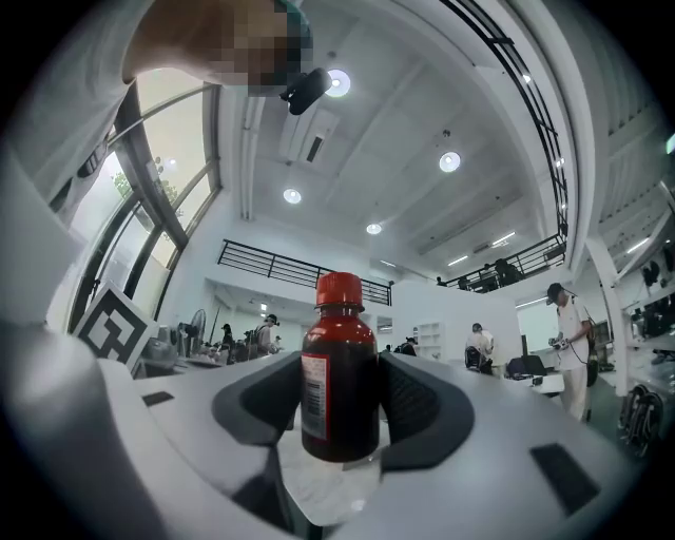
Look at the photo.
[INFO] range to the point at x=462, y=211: 515.4 cm.
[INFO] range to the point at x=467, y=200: 461.6 cm.
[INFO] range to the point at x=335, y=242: 616.5 cm.
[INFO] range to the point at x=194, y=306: 313.3 cm.
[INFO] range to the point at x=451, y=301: 391.0 cm.
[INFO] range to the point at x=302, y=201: 553.4 cm.
